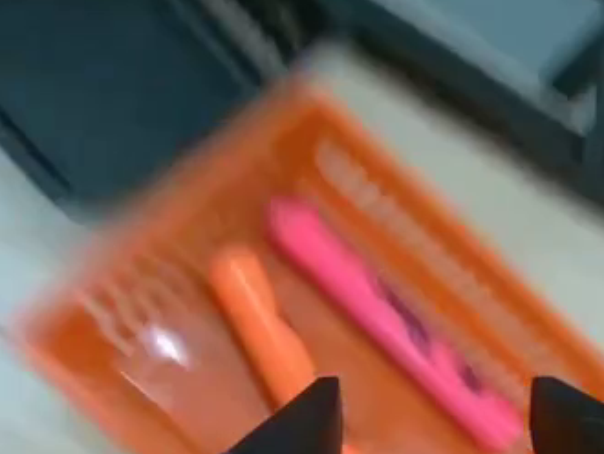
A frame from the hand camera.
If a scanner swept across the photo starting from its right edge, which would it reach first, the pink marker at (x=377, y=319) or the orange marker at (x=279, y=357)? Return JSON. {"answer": "the pink marker"}
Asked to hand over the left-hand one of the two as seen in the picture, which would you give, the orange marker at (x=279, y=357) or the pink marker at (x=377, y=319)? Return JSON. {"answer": "the orange marker"}
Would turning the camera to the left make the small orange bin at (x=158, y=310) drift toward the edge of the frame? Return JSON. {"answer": "no"}
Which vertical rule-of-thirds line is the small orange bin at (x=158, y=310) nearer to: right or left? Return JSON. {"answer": "left"}
